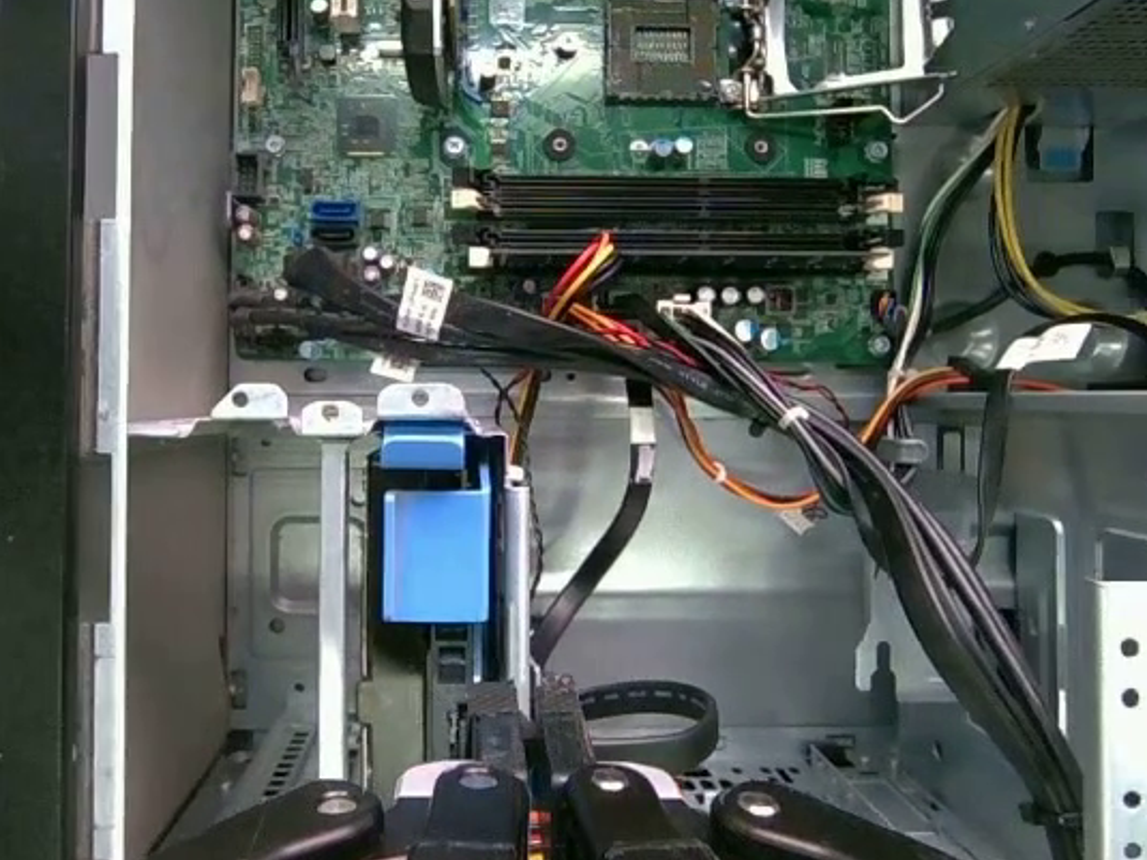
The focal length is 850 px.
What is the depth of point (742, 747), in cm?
32.4
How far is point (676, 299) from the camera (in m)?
0.29
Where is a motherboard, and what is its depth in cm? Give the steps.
Position in the image: (498, 46)
Opposite edges: (236, 109), (809, 109)
Apparent span = 809 − 236 = 573 px
Actual span ≈ 21.1 cm
Depth = focal length × actual span / apparent span = 850 × 21.1 / 573 = 31.3 cm
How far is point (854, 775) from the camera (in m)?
0.30
